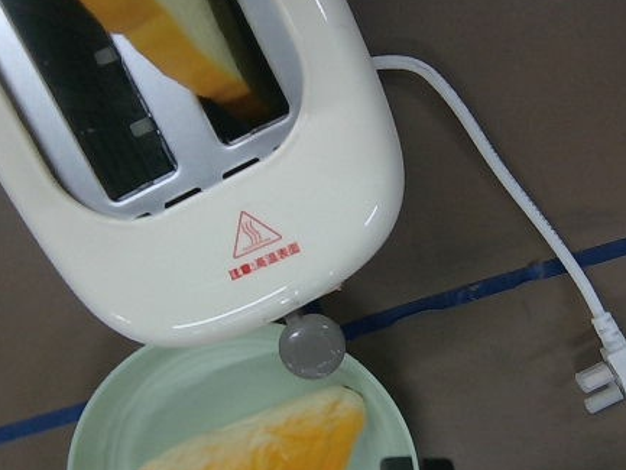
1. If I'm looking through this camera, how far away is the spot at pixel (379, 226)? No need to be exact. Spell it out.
Nine inches
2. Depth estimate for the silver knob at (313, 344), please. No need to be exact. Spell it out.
Ten inches
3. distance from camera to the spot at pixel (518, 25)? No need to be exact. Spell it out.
Fourteen inches
